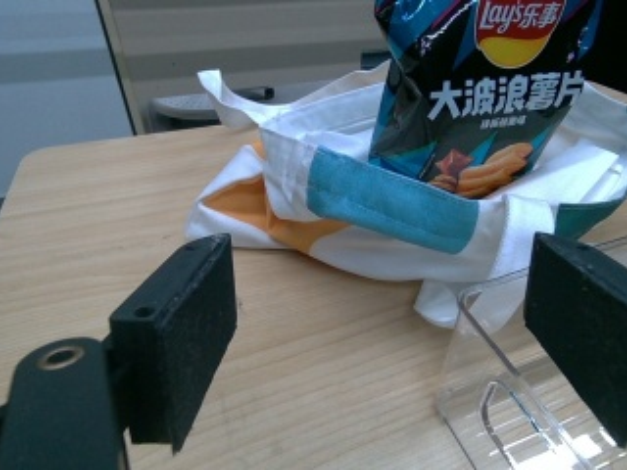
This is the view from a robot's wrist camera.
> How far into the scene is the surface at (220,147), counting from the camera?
Looks like 0.469 m.
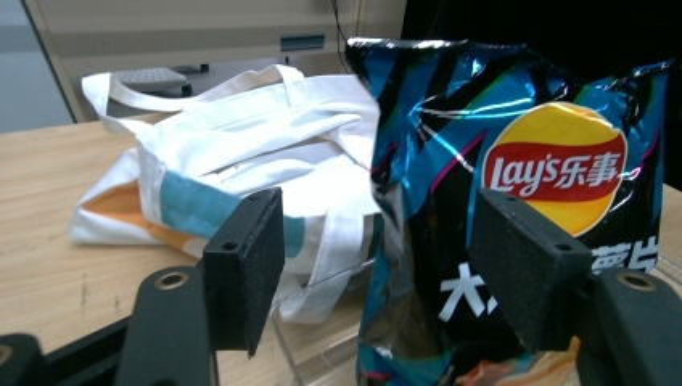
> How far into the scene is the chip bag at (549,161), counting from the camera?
Looks like 0.145 m.
